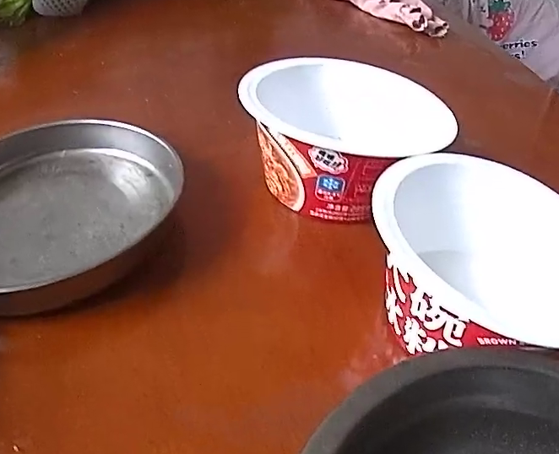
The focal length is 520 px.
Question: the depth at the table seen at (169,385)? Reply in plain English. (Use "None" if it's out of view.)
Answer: Approximately 0.181 m.

